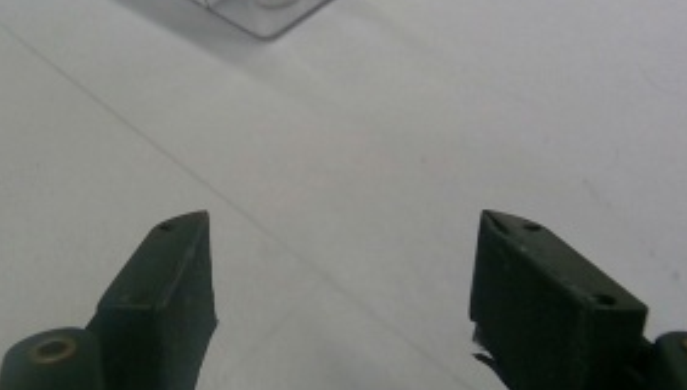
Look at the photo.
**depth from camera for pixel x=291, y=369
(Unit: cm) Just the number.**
15.6

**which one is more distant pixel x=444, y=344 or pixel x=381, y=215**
pixel x=381, y=215

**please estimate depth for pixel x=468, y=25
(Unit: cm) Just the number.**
25.1

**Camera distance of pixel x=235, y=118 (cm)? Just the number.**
22.1

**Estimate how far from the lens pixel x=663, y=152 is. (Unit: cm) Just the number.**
20.3

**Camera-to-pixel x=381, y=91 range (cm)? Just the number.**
22.7

